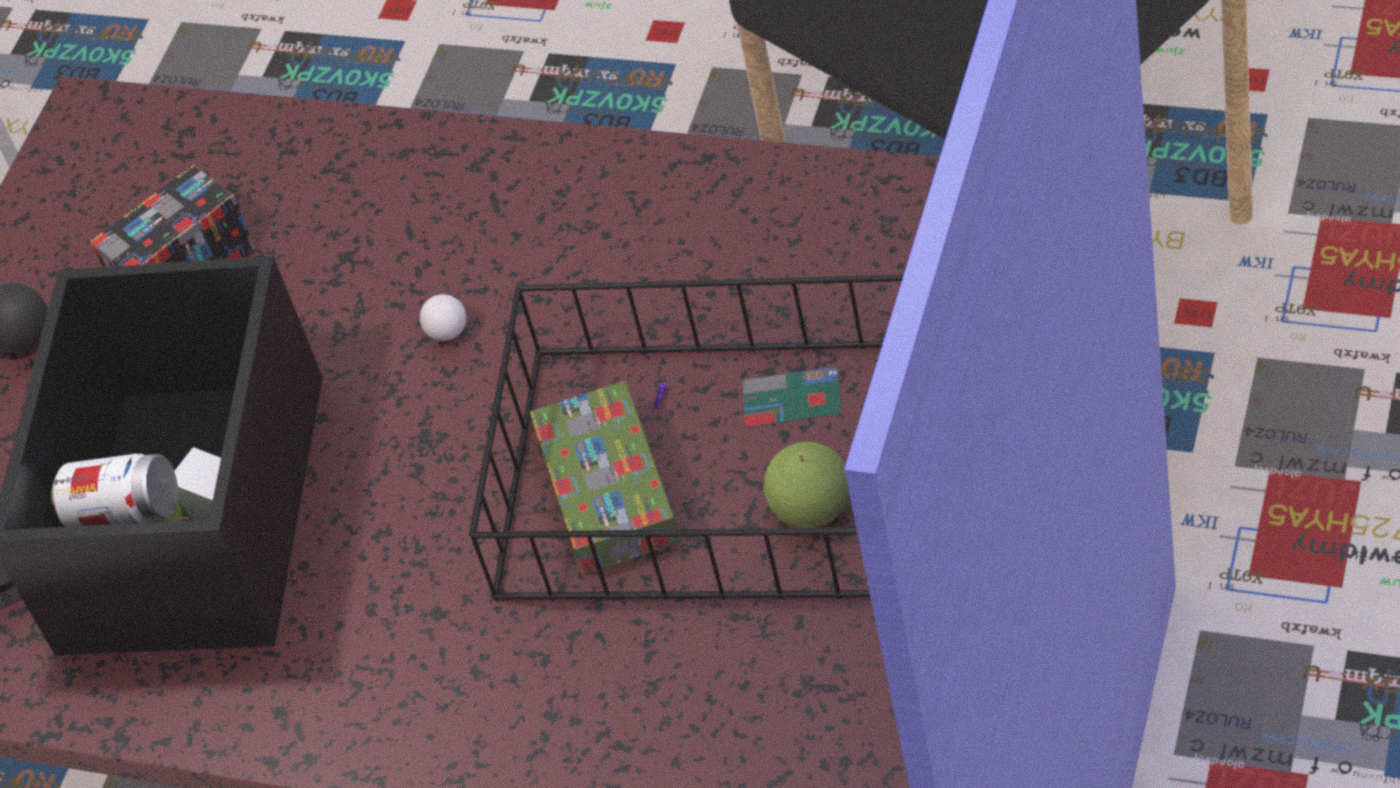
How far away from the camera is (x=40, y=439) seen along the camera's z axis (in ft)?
8.46

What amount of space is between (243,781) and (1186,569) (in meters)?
1.22

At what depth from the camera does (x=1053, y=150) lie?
2322 mm

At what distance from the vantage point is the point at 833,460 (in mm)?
2532

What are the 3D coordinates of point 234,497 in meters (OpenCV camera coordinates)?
(-0.389, 0.086, 2.493)

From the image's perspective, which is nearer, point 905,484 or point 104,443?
point 905,484

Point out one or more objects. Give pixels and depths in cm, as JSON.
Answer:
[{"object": "jar", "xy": [115, 491], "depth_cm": 253.6}, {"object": "ball", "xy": [443, 317], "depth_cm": 273.9}]

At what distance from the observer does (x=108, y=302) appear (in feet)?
8.80

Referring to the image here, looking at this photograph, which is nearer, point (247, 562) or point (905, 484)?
point (905, 484)

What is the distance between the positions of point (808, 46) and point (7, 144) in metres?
1.09

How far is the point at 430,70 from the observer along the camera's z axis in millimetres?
3997

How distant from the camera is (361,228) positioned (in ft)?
9.45

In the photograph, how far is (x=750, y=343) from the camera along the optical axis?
2.69 metres

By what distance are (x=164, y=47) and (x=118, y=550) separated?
69.27 inches

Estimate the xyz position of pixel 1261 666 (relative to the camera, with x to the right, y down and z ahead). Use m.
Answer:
(0.602, 0.292, 3.200)

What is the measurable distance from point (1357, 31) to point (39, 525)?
1.93 metres

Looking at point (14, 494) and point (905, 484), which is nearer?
point (905, 484)

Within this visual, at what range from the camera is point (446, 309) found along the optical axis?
274.0 cm
